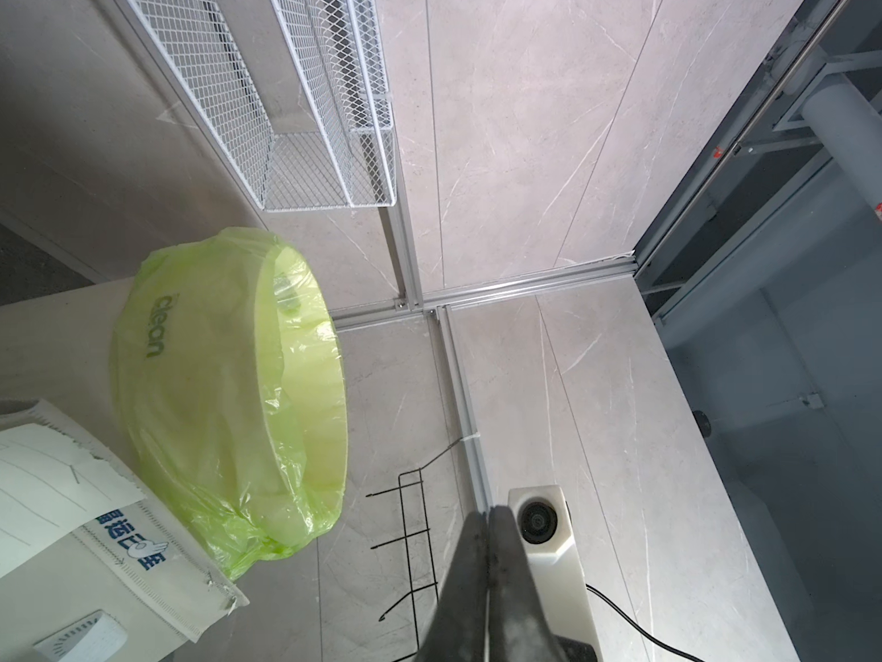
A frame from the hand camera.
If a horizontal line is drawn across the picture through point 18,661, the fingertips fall above it.
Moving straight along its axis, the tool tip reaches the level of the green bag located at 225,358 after 165 millimetres.
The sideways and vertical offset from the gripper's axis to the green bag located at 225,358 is 184 millimetres left and 56 millimetres down.
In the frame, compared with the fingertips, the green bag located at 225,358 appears higher.
